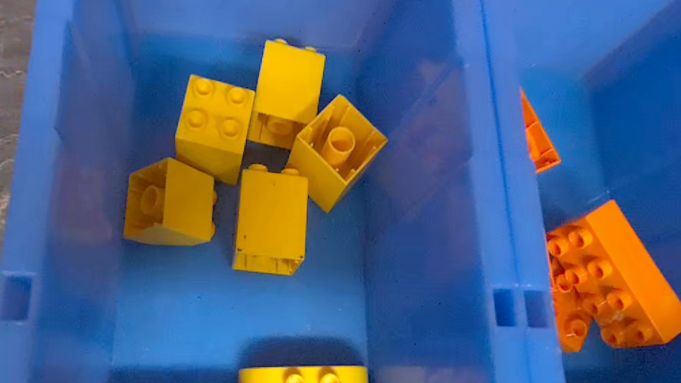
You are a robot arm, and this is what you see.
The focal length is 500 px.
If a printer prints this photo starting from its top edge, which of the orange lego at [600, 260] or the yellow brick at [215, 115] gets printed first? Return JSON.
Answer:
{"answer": "the yellow brick"}
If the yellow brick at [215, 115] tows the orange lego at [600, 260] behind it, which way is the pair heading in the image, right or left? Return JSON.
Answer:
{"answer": "left"}
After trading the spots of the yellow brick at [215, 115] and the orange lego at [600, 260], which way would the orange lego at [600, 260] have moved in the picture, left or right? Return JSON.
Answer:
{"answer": "left"}
